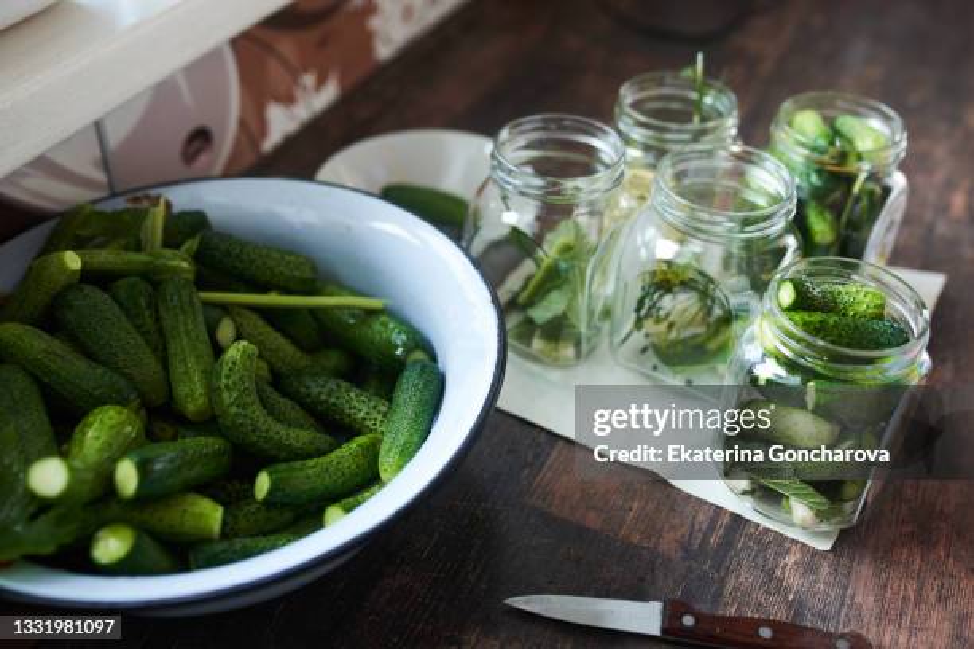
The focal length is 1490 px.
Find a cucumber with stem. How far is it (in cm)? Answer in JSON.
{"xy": [171, 466], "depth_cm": 73.3}
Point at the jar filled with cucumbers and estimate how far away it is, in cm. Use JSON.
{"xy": [825, 388], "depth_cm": 78.2}
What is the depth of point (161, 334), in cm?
82.0
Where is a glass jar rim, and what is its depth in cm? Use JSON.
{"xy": [845, 272], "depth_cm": 82.8}
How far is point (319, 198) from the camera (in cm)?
90.5
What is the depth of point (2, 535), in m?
0.690
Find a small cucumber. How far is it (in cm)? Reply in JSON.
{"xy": [187, 347], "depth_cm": 80.5}
